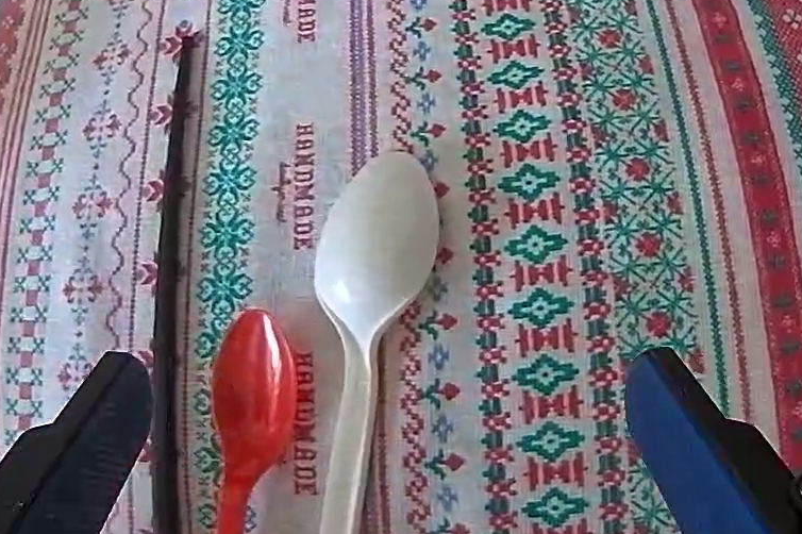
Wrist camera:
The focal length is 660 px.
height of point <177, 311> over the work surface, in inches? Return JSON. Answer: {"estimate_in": 0.0}
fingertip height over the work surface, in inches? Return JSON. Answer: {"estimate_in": 1.7}
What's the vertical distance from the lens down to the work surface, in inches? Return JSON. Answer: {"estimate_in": 6.9}
